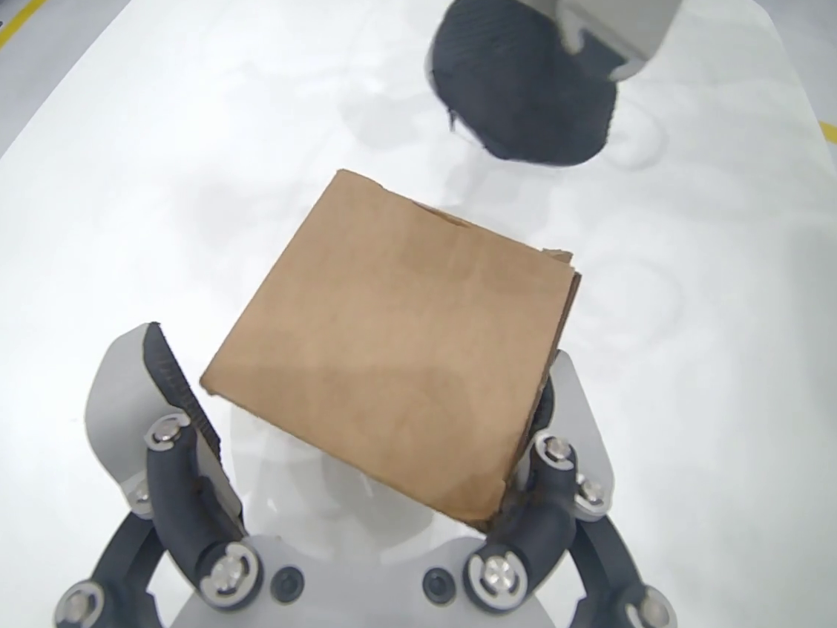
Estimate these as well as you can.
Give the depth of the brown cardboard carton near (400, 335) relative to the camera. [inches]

Its depth is about 3.8 inches.

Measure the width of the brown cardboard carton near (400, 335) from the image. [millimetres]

Probably around 82 millimetres.

